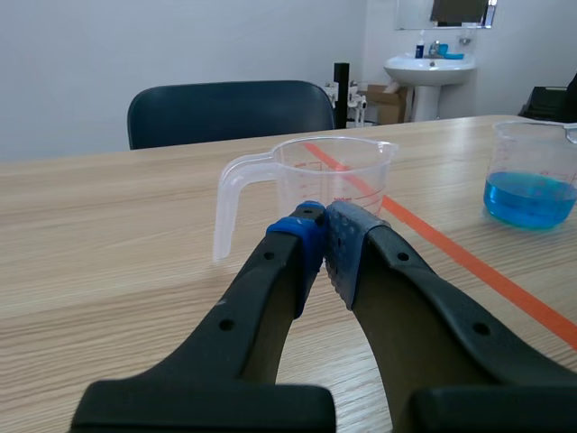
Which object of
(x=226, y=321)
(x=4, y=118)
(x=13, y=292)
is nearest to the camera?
(x=226, y=321)

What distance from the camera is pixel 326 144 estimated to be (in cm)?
30.5

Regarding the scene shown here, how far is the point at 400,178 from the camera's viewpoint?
45.8 cm

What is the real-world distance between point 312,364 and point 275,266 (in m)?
0.132

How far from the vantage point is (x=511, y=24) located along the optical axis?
78.87 inches

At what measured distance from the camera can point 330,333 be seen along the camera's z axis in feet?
0.728

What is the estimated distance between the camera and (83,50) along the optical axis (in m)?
1.294

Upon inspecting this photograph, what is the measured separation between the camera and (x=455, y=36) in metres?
2.064

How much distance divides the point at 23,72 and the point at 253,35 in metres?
0.929

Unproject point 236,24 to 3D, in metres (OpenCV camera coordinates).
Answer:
(-0.245, -0.886, 1.572)

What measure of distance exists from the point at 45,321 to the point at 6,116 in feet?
4.604

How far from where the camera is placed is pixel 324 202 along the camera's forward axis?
0.788 feet

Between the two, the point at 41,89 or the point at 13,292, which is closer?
the point at 13,292

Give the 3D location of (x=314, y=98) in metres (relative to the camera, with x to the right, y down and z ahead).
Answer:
(0.046, -0.255, 0.728)

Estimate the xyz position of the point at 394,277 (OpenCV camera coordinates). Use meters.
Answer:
(0.025, 0.013, 0.088)

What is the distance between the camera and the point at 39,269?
28.6cm

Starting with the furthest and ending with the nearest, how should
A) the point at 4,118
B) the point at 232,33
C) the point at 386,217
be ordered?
the point at 232,33
the point at 4,118
the point at 386,217

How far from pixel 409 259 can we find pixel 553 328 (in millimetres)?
198

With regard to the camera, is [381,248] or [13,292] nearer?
[381,248]

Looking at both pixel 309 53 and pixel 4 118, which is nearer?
pixel 4 118

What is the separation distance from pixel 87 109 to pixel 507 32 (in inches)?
88.25

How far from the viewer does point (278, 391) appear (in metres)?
0.046

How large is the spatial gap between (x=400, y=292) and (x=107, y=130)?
5.304ft
